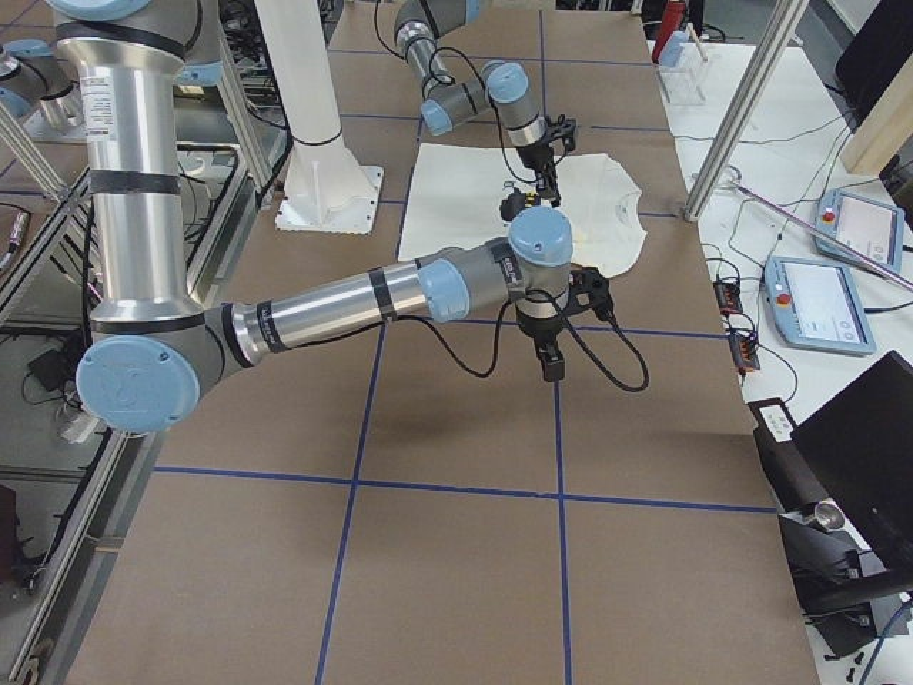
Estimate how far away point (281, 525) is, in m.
0.976
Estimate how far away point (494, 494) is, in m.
1.006
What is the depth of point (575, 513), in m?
0.988
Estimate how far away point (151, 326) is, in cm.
56.7
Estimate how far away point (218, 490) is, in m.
1.012
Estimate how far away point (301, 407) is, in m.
1.115
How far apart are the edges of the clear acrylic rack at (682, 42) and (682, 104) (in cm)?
21.2
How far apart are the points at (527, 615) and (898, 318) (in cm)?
126.0
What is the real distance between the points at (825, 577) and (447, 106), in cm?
119.3
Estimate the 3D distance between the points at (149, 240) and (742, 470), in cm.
107.4
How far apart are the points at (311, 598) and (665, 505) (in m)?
0.665
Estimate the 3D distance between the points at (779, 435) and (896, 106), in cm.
114.4
